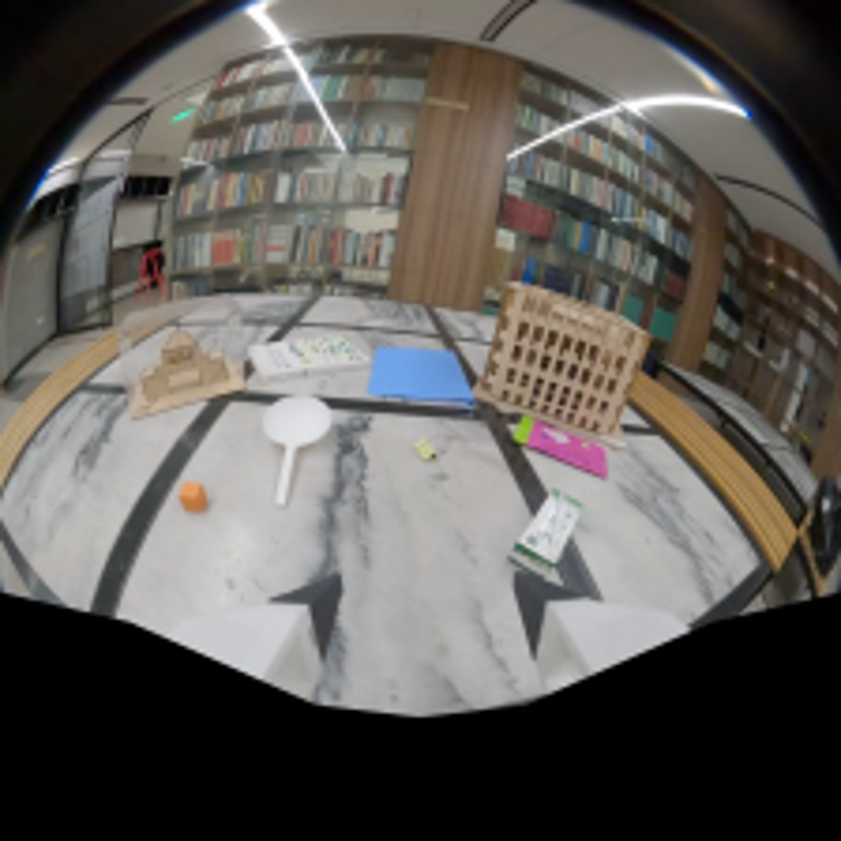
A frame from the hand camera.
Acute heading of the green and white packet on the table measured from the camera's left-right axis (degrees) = 51
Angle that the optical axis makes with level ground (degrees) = 30
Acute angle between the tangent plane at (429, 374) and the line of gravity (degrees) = 87
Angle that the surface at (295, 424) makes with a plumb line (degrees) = 75
